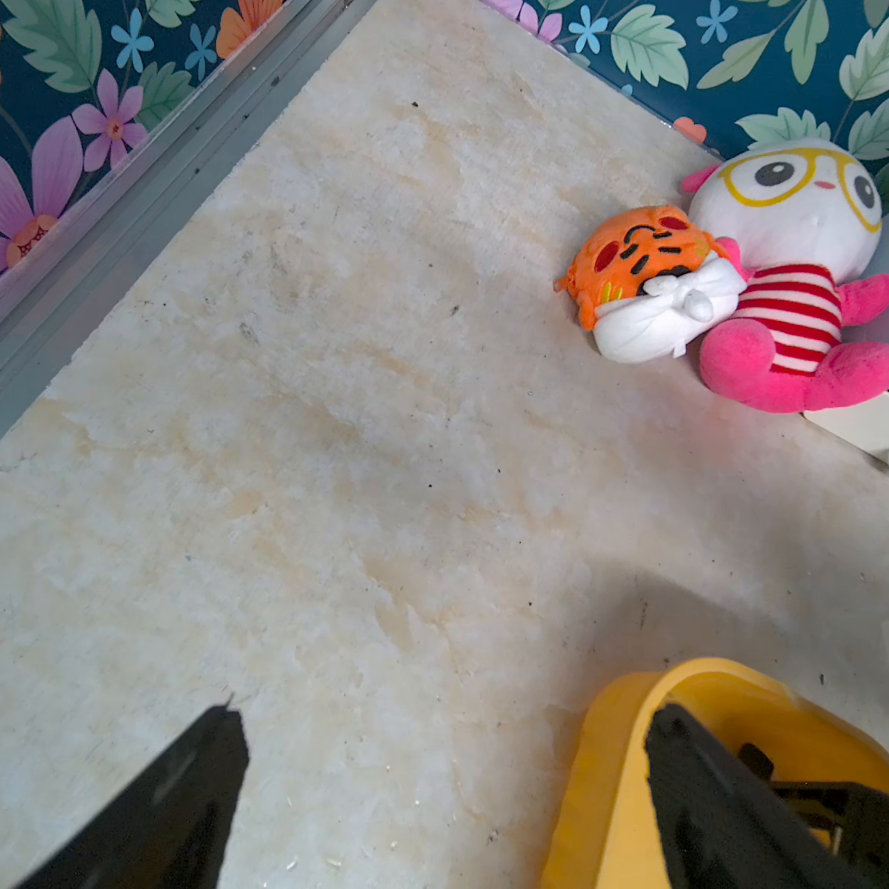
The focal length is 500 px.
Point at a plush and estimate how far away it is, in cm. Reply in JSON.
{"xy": [790, 198], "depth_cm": 33.1}
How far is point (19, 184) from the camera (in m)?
0.297
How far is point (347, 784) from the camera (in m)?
0.238
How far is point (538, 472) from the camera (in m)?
0.312
